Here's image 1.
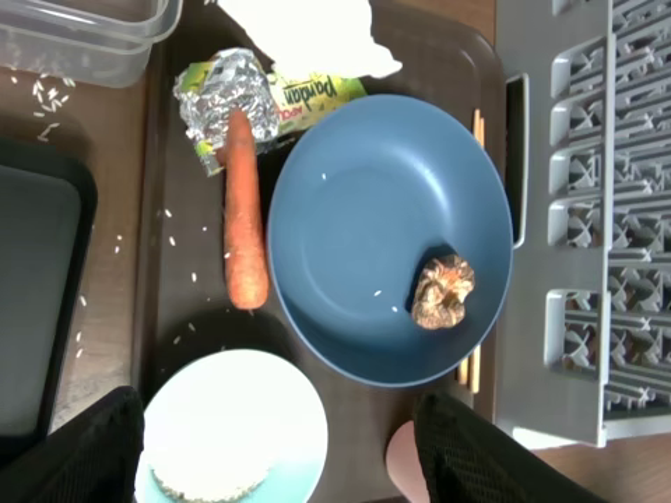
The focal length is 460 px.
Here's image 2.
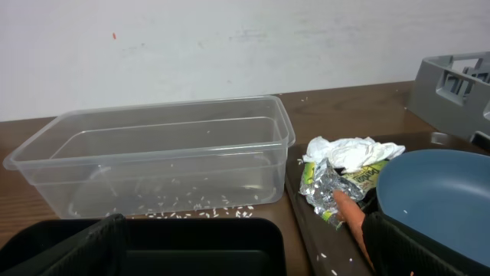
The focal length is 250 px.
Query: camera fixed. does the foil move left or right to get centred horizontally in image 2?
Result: Left
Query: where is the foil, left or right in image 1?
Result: Left
